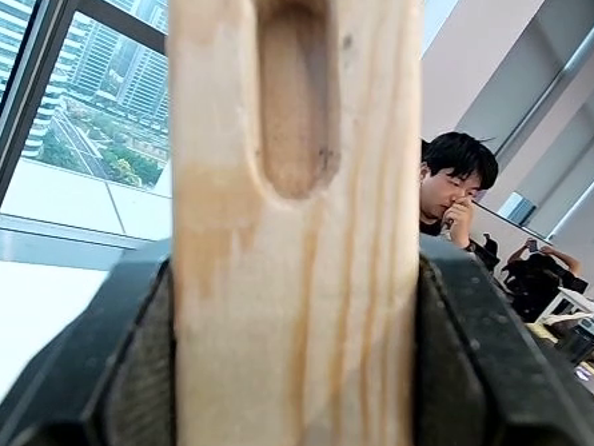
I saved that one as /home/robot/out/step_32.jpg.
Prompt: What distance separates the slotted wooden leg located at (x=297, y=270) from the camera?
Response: 7.0 cm

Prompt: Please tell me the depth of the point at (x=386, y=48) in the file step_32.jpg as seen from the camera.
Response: 6.8 cm

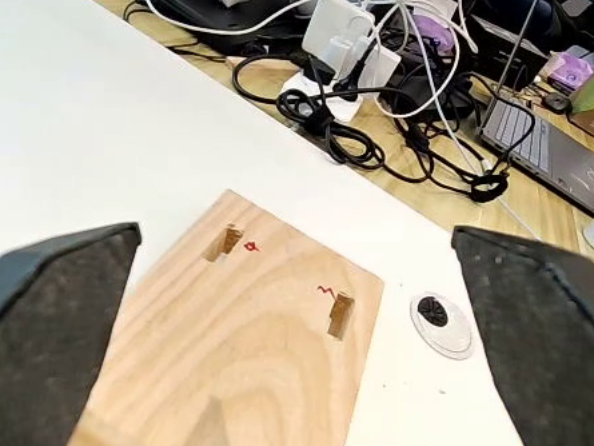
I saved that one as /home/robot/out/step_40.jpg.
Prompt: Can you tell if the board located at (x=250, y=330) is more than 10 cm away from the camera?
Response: yes

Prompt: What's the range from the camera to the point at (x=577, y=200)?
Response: 53.8 cm

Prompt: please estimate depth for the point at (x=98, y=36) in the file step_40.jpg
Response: 36.2 cm

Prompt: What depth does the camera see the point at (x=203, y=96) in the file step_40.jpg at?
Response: 36.4 cm

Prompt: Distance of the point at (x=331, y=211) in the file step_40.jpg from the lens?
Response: 32.6 cm

